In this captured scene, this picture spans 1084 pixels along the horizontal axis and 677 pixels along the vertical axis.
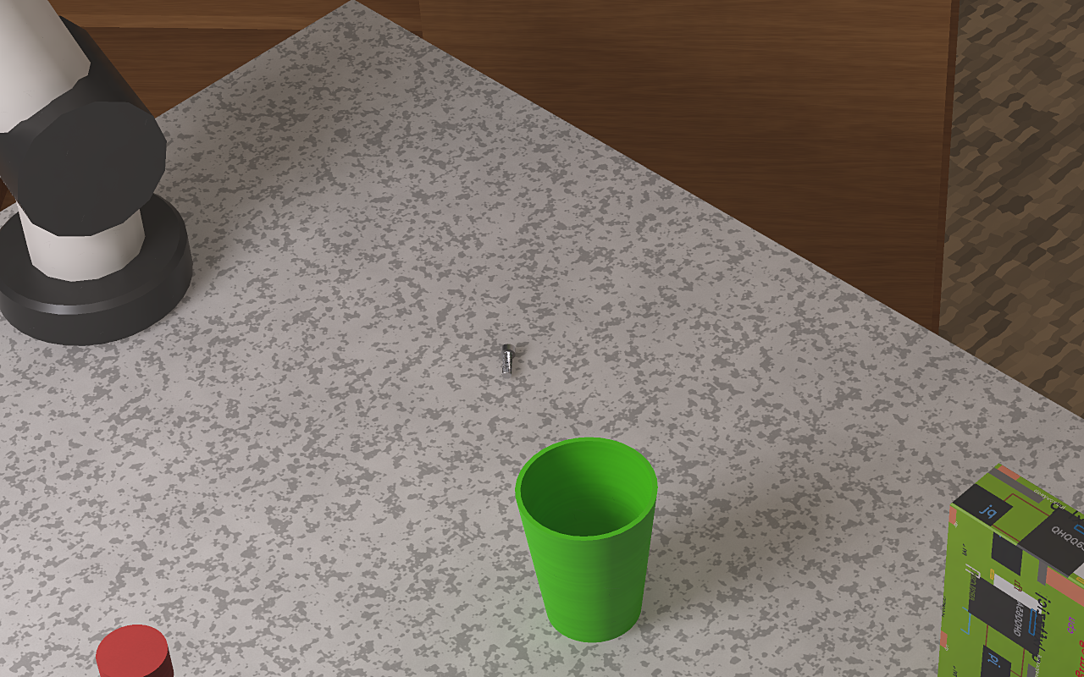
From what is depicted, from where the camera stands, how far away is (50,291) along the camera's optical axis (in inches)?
65.85

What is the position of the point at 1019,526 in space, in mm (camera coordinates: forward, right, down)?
(1311, 236, 93)

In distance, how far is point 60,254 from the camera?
1664 mm

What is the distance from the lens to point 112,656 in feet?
3.602

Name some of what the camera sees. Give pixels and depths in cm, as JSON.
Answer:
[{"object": "bolt", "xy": [507, 359], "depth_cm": 164.3}]

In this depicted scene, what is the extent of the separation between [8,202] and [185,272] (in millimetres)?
811

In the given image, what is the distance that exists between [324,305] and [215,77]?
721 millimetres

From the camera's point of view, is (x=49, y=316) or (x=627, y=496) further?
(x=49, y=316)

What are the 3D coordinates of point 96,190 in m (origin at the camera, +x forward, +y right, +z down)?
(1.616, -0.272, -0.090)

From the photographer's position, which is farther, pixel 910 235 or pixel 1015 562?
pixel 910 235

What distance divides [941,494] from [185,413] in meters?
0.464

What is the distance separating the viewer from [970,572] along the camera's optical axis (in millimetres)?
1343

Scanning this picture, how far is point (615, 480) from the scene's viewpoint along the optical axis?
147.3cm

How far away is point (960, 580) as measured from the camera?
4.440 ft

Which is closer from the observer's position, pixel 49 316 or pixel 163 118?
pixel 49 316

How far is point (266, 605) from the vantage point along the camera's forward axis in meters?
1.516

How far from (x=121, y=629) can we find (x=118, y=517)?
47.1 cm

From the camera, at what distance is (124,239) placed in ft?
5.499
